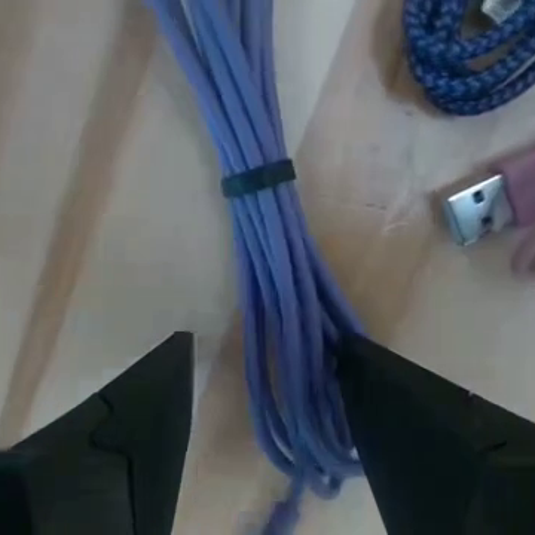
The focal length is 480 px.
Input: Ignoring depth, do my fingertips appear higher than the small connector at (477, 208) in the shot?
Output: No.
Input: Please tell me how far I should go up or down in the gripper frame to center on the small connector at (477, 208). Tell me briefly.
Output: Move 1.2 inches up.
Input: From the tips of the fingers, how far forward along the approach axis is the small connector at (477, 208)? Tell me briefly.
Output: Approx. 0.3 inches.
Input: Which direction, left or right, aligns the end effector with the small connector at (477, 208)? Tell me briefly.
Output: From what I can see, right.
